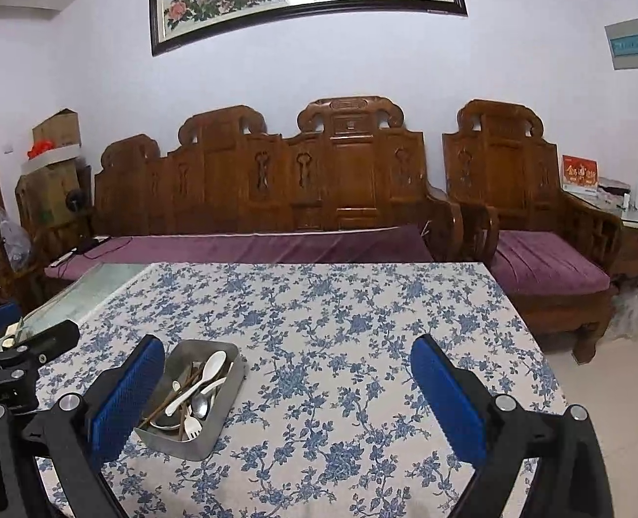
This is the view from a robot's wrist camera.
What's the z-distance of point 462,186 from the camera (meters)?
1.35 m
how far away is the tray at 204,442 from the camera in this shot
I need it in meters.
0.32 m
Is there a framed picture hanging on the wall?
Yes, partly in view.
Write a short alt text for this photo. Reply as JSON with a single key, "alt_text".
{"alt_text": "Black and blue gripper parts in front of a table with a floral cloth and a grey container of utensils, with carved wooden seating behind."}
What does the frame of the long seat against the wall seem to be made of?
It seems to be made of carved, polished brown wood.
